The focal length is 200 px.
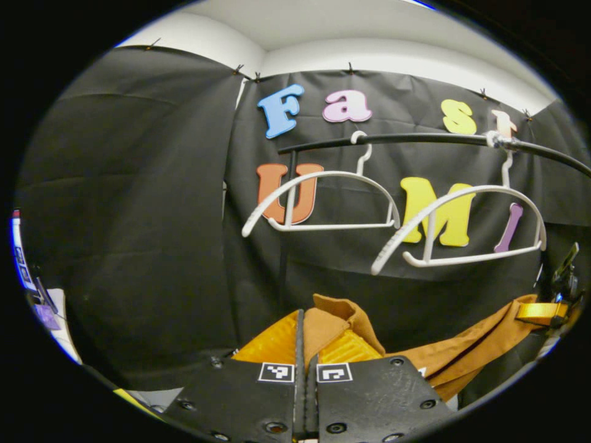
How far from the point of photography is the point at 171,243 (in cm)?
70.2

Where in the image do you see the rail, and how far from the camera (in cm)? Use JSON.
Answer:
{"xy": [438, 138], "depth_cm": 19.5}

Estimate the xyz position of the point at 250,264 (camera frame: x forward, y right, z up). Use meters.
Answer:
(0.916, -0.219, -0.229)

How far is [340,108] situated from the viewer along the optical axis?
0.725 metres

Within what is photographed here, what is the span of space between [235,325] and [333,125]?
1.239 m

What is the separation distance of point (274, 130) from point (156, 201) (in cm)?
61.3

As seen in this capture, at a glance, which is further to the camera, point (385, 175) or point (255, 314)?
point (255, 314)

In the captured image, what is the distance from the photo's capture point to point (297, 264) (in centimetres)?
81.0

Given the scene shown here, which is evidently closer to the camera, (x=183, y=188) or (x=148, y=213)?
(x=148, y=213)

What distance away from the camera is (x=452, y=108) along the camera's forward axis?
51.7 centimetres

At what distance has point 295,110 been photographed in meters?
0.776

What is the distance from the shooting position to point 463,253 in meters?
0.576

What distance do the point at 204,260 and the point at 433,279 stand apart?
0.975m

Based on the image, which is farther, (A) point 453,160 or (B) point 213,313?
(B) point 213,313

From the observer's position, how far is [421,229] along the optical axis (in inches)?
25.71

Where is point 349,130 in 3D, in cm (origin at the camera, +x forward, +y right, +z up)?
(73.0, 21.5, 43.2)

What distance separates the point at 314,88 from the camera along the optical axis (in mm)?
743

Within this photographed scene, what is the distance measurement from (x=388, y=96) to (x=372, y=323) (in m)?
1.135
